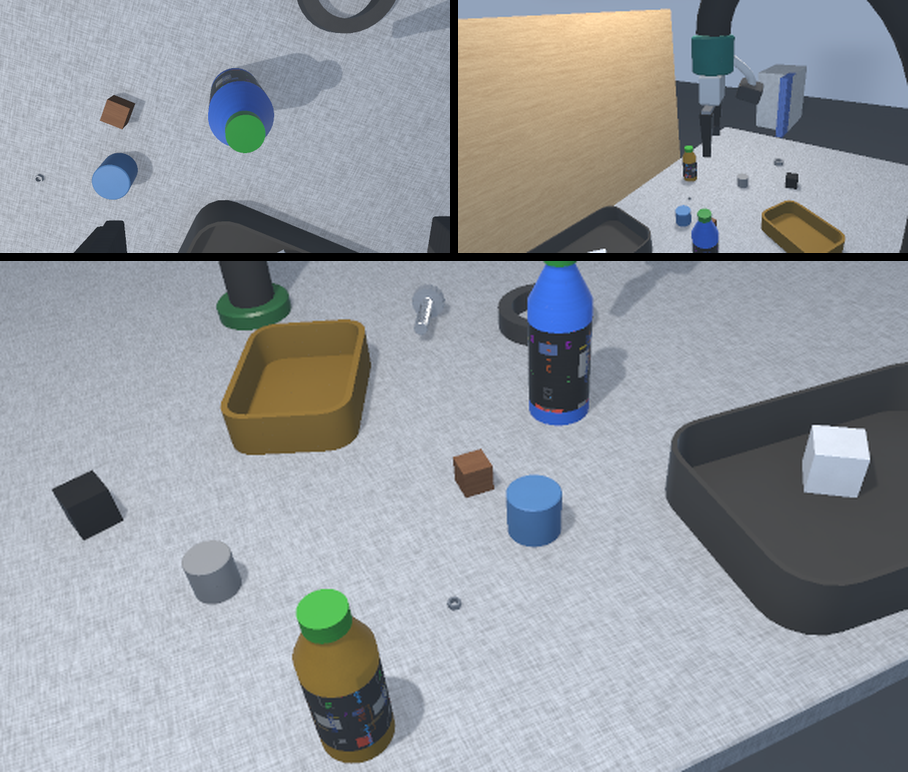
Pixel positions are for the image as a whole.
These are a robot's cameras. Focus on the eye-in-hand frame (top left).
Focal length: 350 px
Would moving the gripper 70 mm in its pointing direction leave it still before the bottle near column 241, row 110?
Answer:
Yes
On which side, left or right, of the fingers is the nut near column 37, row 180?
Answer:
Left
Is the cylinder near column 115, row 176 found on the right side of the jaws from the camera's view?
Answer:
No
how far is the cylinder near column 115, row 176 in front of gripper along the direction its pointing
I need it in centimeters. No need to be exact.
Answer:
28 cm
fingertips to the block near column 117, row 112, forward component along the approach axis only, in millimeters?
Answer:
298 mm
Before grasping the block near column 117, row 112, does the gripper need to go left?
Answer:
Yes
